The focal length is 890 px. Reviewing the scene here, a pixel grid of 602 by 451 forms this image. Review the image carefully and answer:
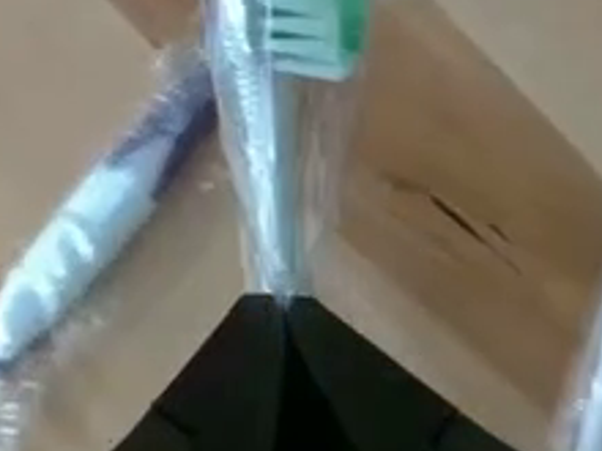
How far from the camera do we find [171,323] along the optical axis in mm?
177

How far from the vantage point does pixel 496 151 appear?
0.160 m

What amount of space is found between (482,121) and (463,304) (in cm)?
3.3

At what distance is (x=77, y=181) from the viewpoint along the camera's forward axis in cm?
18.1

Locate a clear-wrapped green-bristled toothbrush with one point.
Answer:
[285,1]

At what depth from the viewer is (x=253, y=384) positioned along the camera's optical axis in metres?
0.081

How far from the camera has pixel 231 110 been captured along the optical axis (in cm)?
16.5

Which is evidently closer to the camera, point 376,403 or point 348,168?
point 376,403

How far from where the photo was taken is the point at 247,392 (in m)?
0.079

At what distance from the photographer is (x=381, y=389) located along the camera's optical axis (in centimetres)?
8.1

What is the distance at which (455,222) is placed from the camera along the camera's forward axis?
16.2 cm

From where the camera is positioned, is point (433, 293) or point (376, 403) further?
point (433, 293)

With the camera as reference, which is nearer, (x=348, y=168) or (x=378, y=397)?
(x=378, y=397)

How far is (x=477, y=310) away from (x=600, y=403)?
0.025 meters

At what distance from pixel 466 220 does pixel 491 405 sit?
3.3 centimetres

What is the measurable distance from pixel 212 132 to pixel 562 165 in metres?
0.064

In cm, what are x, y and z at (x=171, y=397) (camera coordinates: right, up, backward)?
(-1.2, -1.5, -7.7)

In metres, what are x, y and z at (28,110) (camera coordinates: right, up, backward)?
(-0.058, 0.024, -0.182)
